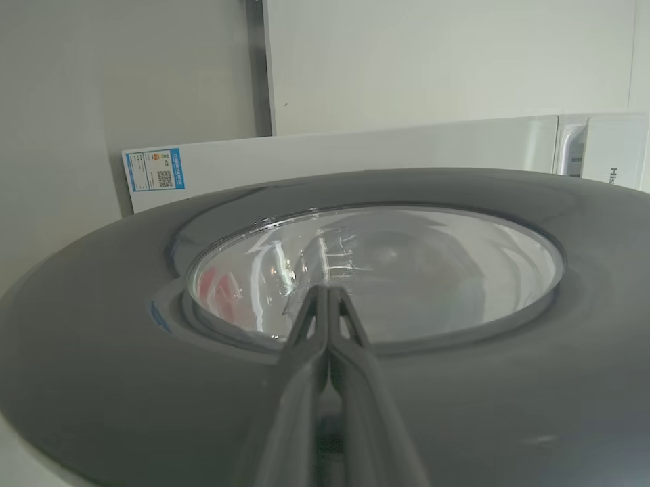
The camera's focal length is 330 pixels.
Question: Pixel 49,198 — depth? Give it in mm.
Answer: 477 mm, roughly.

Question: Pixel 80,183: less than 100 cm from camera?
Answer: Yes

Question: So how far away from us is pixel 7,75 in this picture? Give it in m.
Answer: Depth: 0.417 m.

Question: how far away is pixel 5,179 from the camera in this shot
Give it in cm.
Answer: I'd estimate 41.4 cm.

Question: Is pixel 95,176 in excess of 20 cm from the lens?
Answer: Yes

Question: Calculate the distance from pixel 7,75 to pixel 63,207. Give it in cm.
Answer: I'd say 19.4 cm.

